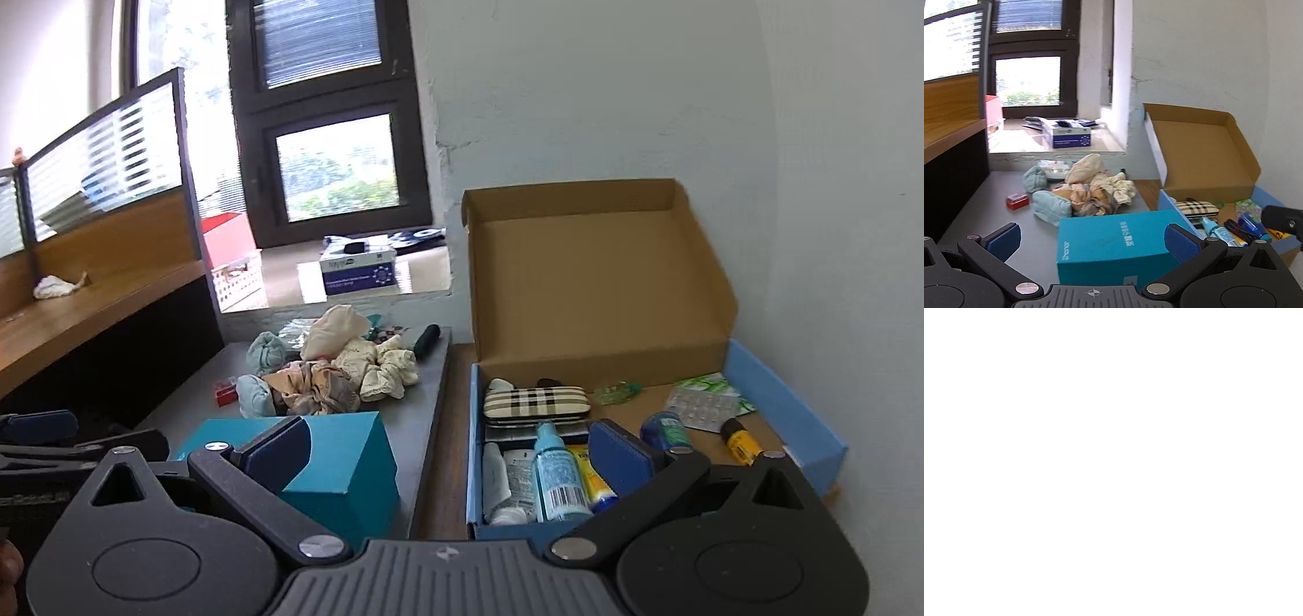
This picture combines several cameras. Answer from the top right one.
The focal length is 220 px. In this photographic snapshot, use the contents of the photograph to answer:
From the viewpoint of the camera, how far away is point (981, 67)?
0.496m

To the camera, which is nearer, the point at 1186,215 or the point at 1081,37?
the point at 1186,215

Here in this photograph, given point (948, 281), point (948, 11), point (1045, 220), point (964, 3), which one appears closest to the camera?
point (948, 281)

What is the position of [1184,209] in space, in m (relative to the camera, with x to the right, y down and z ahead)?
(0.151, 0.113, 0.441)

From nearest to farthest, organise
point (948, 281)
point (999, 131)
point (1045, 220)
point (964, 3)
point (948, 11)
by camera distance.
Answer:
1. point (948, 281)
2. point (1045, 220)
3. point (948, 11)
4. point (999, 131)
5. point (964, 3)

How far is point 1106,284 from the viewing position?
223 millimetres

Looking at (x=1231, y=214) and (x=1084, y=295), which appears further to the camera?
(x=1231, y=214)

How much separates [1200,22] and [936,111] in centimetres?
86.8

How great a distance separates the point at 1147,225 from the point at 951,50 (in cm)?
66.8

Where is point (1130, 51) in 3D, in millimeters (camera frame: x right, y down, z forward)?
(55, -303, 613)

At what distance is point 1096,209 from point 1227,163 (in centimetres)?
43.5

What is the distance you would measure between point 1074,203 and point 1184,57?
1.801 feet

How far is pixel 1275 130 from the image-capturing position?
69.5 centimetres

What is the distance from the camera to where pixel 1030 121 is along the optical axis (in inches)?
41.25

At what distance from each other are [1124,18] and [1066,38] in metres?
0.818

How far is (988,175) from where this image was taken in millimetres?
580

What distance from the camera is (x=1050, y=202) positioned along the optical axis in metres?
0.377

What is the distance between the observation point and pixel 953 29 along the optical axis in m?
0.445

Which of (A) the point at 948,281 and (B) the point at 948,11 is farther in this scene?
(B) the point at 948,11

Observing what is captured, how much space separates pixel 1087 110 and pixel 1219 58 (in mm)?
944

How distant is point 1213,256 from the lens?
0.074 m

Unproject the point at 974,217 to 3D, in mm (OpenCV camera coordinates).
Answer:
(-275, 123, 367)

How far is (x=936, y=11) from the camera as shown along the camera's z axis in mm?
1062
